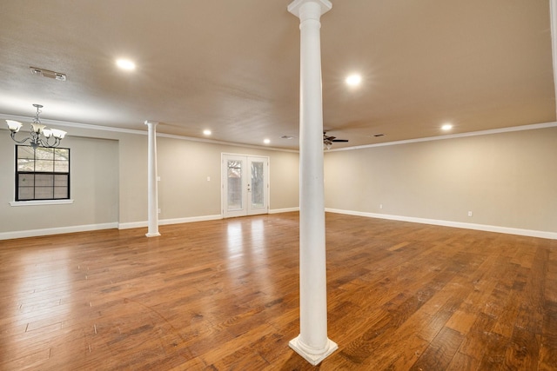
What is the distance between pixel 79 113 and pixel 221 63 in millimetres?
3750

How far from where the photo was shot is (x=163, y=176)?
675 centimetres

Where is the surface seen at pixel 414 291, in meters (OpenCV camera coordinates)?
(1.55, 1.21, 2.78)

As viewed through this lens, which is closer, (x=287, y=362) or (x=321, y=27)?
(x=287, y=362)

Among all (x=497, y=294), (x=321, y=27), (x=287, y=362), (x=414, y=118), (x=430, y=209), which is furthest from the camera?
(x=430, y=209)

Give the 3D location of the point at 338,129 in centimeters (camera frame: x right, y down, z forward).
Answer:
(148, -138, 596)

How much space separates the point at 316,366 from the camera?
1.67 meters

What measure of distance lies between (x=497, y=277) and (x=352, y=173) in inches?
235

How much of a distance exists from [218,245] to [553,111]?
6548 mm

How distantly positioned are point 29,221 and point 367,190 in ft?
29.8

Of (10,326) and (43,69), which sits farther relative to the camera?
(43,69)

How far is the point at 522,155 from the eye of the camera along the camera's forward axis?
217 inches

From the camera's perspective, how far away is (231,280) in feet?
10.2

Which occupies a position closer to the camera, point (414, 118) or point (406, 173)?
point (414, 118)

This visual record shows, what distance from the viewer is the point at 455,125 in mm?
5477

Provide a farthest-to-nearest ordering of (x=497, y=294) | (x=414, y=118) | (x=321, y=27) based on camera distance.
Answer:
(x=414, y=118) > (x=497, y=294) > (x=321, y=27)

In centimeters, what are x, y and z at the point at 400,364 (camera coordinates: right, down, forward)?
(84, 123, 167)

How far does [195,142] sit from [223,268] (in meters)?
4.92

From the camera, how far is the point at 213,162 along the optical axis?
7.76m

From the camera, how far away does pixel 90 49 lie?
2346 mm

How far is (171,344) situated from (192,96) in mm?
3171

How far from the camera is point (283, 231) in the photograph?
6035mm

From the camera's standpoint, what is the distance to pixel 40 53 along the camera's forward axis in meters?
2.40
